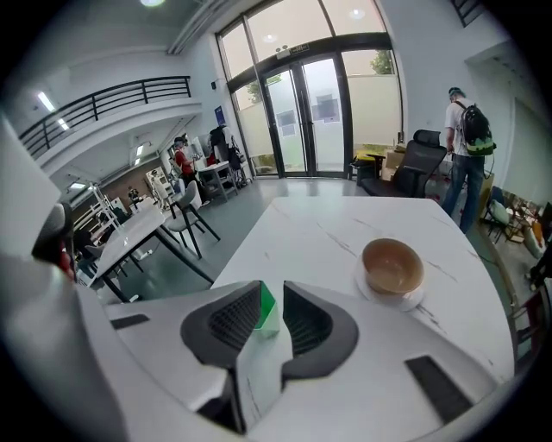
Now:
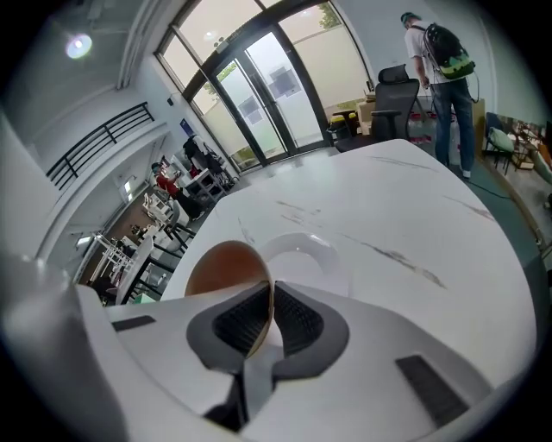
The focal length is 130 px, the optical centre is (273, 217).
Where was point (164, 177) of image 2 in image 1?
[182, 154]
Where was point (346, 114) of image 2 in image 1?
[377, 158]
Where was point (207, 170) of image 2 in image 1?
[227, 163]
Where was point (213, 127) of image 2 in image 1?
[245, 125]
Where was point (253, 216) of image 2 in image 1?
[335, 225]
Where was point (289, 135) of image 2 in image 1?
[314, 157]
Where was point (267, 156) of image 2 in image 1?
[287, 170]
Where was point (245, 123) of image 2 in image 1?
[277, 132]
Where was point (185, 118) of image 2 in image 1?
[222, 107]
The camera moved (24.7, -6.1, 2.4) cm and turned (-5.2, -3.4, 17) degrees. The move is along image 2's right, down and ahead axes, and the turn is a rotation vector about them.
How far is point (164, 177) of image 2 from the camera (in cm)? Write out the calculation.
Same point in image 1: (182, 154)
Lens distortion: too large to triangulate
Depth: about 219.9 cm
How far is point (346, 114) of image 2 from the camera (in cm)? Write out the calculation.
Same point in image 1: (377, 158)
Lens distortion: too large to triangulate
Depth: about 95.1 cm
